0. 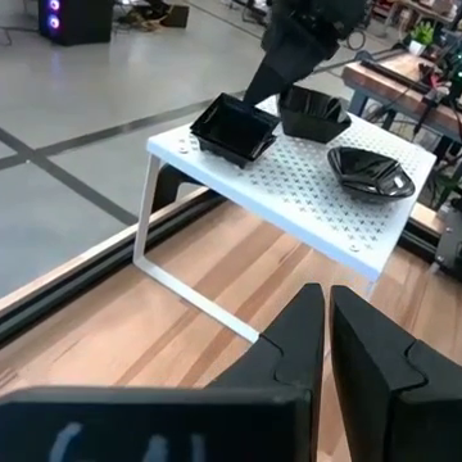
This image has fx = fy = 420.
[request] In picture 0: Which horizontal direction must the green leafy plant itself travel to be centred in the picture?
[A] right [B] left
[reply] [B] left
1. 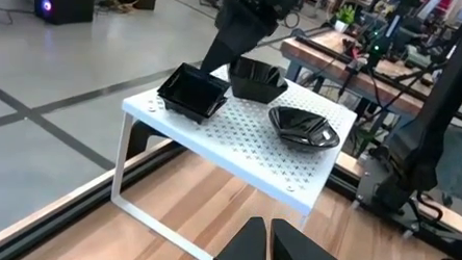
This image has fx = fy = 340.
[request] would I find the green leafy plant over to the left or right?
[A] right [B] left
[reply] [A] right
